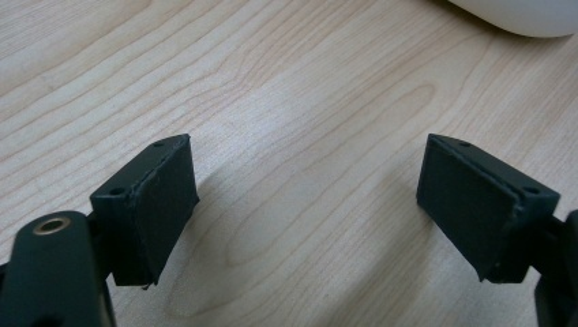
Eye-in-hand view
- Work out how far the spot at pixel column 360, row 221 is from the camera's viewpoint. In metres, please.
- I'd estimate 0.109 m.
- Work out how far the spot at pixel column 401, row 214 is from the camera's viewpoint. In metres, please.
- I'd estimate 0.110 m.
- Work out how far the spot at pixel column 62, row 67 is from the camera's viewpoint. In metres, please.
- I'd estimate 0.130 m.
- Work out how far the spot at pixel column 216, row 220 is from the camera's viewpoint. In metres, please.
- I'd estimate 0.108 m.
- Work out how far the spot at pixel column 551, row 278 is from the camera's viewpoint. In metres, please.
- I'd estimate 0.065 m.
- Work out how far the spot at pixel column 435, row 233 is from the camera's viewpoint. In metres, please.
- I'd estimate 0.108 m.
